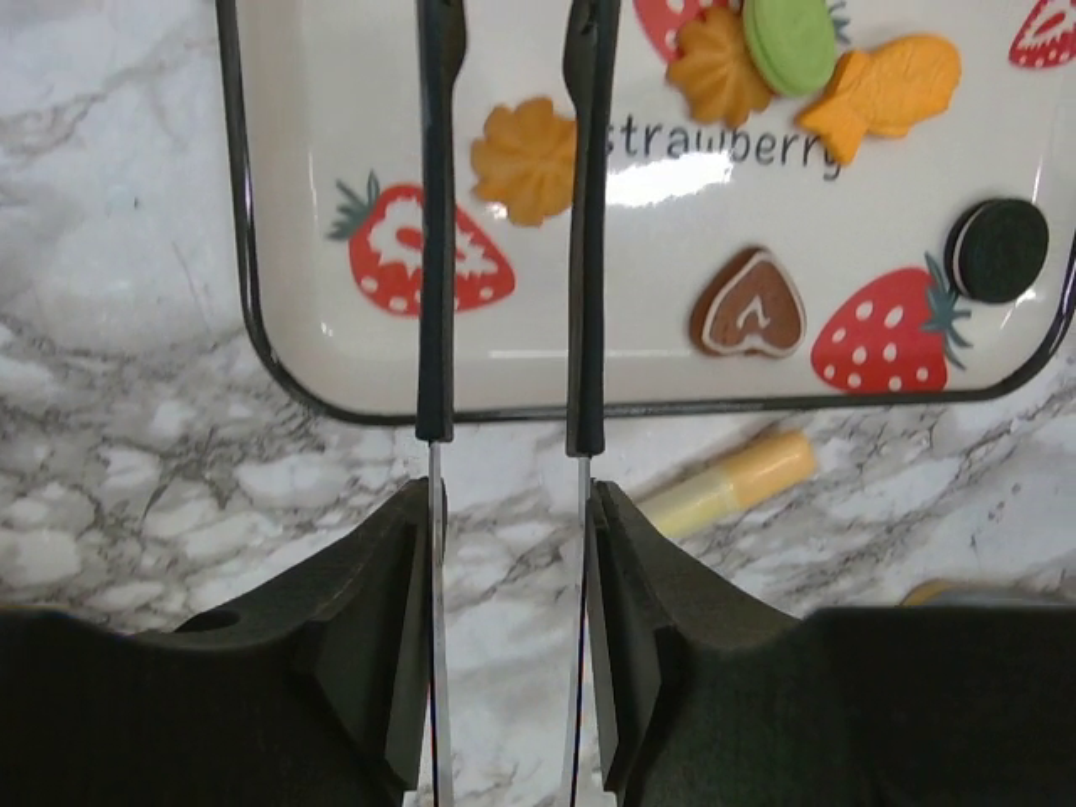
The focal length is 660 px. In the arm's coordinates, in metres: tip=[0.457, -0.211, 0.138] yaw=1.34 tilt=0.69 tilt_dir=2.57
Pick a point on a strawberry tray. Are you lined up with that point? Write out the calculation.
Strawberry tray: pixel (321, 101)
Spot straight below the gripper: (453, 402)
Error right in the picture ~ -0.040 m
Error up in the picture ~ 0.103 m
Picture right, in the arm's axes = (cos(yaw), sin(yaw)) = (cos(1.34), sin(1.34)) = (0.229, 0.973)
Picture up, in the arm's axes = (-sin(yaw), cos(yaw)) = (-0.973, 0.229)
Move = error right * picture right + error up * picture up = -0.040 * (0.229, 0.973) + 0.103 * (-0.973, 0.229) = (-0.109, -0.015) m
Goal = tip + move = (0.457, -0.211) + (-0.109, -0.015) = (0.348, -0.226) m
Distance to move = sqrt((-0.109)**2 + (-0.015)**2) = 0.110 m
Lined up (within 0.02 m)? 0.110 >= 0.02, so no
